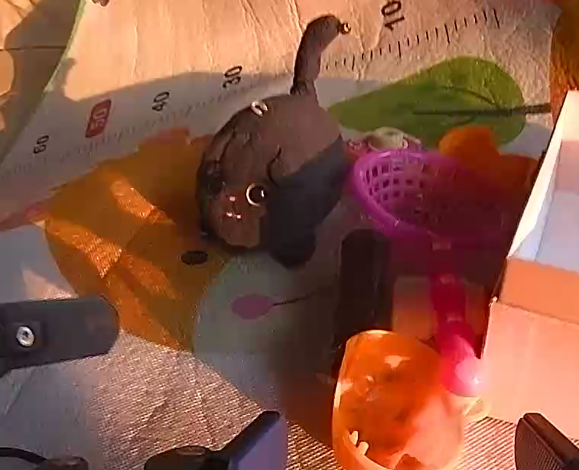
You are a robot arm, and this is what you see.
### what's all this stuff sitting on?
a colorful printed play mat

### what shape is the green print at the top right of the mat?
leaf

### By how much does the camera's distance to the spot at <343, 79> exceed its distance to the orange cup located at <395, 411>? Tell me briefly.
My estimate is 36.0 cm.

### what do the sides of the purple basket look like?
They're an open lattice with lots of small holes.

